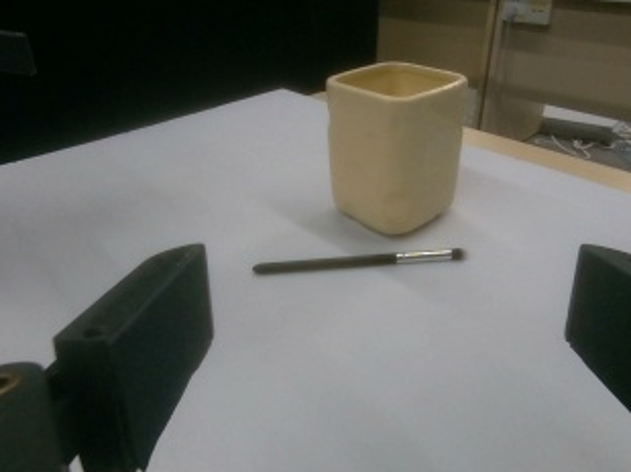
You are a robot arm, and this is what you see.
A gripper closing on the cup seen at (391,145) needs an opening of about 9.9 centimetres.
The object referred to as the cup seen at (391,145) is roughly 14.3 centimetres long.
In the real scene, the brush seen at (355,261) and the cup seen at (391,145) are separated by 8.6 centimetres, point to point.
